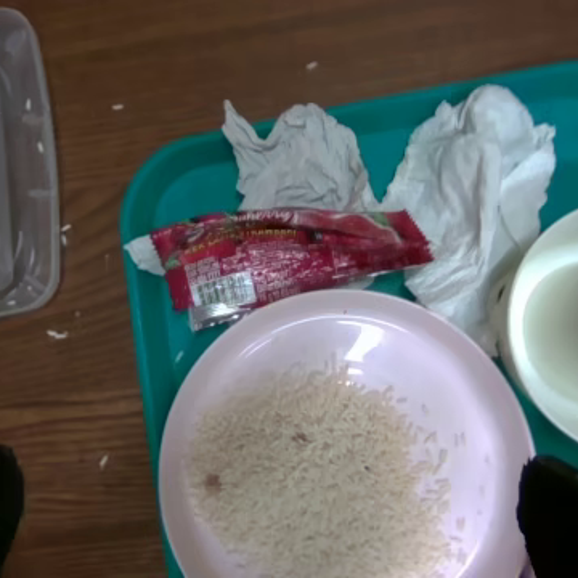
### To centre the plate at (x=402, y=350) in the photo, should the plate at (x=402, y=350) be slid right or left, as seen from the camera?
Left.

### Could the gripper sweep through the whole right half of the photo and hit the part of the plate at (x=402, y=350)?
Yes.

